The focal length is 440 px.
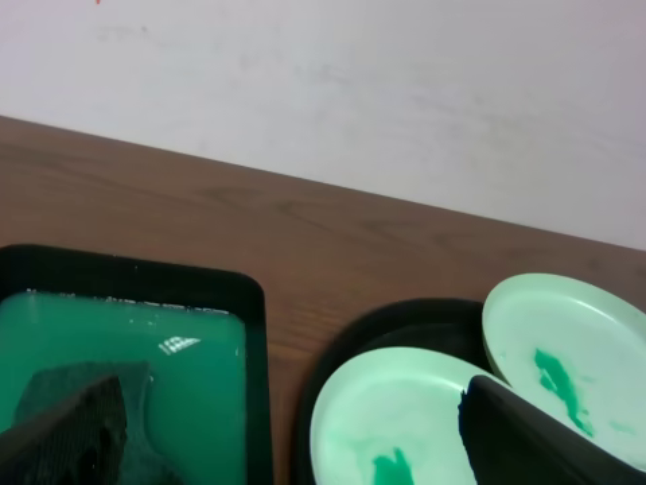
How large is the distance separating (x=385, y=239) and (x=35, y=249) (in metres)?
0.368

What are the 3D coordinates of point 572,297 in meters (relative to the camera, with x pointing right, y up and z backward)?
(0.244, -0.053, -0.442)

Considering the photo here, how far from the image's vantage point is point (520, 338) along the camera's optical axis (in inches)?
15.57

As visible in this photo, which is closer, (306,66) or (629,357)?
(629,357)

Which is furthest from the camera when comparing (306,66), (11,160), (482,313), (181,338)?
(306,66)

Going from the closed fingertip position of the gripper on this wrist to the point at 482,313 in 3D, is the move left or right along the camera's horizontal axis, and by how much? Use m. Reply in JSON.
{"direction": "right", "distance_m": 0.145}

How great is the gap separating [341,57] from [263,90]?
104 mm

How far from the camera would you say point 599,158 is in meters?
0.637

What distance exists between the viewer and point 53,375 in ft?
0.746

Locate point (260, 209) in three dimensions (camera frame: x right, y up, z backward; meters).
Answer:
(-0.075, 0.039, -0.513)

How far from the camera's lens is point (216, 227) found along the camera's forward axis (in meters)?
0.452

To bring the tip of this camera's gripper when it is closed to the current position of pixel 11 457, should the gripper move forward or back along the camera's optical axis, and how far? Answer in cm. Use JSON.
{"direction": "back", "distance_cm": 3.9}

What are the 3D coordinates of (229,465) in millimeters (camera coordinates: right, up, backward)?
(-52, -124, -239)

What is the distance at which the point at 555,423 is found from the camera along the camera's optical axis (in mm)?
74

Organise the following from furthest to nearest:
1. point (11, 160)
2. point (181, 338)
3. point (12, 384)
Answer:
point (11, 160)
point (181, 338)
point (12, 384)

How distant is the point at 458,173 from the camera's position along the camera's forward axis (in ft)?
2.067

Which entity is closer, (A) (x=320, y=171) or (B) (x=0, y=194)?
(B) (x=0, y=194)

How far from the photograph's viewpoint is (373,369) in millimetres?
323

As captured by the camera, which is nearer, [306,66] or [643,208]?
[306,66]

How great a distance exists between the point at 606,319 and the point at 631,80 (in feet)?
1.127

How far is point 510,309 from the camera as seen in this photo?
42.1 cm

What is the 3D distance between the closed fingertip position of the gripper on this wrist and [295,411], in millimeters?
208

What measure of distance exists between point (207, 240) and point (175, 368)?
6.71 inches

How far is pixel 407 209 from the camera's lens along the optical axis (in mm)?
627

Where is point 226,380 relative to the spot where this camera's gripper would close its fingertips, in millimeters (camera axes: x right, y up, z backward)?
(-57, -58, -192)

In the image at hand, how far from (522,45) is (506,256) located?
0.857 feet

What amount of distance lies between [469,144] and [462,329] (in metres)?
0.300
